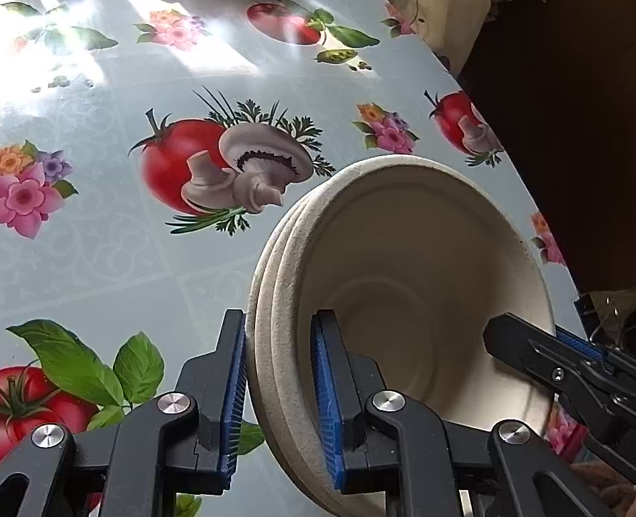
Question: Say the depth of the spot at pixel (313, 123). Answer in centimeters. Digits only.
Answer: 26.7

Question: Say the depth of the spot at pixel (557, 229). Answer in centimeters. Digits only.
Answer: 88.8

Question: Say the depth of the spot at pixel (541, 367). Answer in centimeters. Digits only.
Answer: 13.8

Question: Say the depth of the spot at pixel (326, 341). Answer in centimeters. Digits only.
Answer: 10.6

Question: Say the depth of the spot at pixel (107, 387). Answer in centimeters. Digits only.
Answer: 14.5

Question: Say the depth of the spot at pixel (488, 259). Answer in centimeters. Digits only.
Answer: 17.0

